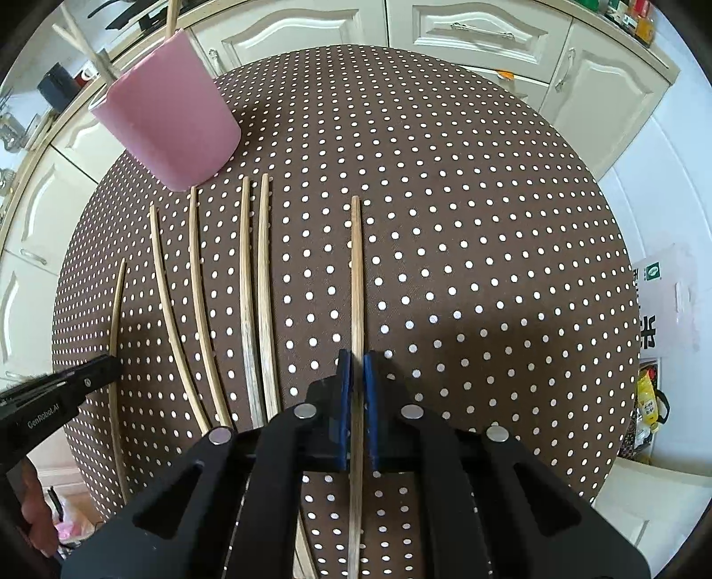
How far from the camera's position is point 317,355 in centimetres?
12.9

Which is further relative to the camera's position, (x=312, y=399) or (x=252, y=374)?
(x=252, y=374)

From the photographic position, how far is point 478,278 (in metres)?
0.129

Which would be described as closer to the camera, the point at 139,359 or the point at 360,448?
the point at 360,448

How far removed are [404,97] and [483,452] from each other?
22.4cm

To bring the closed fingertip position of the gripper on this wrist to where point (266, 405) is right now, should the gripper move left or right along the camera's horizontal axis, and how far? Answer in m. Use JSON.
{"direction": "left", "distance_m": 0.045}

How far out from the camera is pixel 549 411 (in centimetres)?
10.5

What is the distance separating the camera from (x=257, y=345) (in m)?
0.135

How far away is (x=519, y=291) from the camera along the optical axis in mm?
125

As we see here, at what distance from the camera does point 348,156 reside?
160 mm

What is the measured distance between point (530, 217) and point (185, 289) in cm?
21.4

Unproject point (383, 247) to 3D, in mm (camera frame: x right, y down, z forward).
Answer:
(14, -22, 140)

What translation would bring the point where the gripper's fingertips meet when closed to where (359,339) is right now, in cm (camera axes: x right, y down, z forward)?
(0.1, -1.4, -0.3)

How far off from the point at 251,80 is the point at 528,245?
29.5cm

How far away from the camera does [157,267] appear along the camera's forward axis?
0.155 m

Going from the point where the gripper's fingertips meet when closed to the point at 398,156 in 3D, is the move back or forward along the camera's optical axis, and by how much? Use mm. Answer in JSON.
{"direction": "forward", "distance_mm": 26}

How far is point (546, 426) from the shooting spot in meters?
0.103

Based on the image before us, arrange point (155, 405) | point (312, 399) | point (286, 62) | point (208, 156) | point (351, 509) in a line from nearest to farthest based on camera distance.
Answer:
point (312, 399) < point (351, 509) < point (155, 405) < point (208, 156) < point (286, 62)

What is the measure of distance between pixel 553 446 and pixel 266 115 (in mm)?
301

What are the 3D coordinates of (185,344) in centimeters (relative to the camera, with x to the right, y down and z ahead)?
(-10.1, 3.2, 13.8)

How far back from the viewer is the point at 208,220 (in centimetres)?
16.1

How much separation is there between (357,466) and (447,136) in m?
0.201

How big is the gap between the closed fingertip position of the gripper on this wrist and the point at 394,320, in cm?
2.8

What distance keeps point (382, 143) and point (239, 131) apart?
116 mm

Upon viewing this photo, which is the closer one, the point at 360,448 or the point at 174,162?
the point at 360,448

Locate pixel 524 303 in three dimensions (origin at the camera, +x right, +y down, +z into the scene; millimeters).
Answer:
(88, 7, 123)

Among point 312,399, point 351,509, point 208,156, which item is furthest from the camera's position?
point 208,156
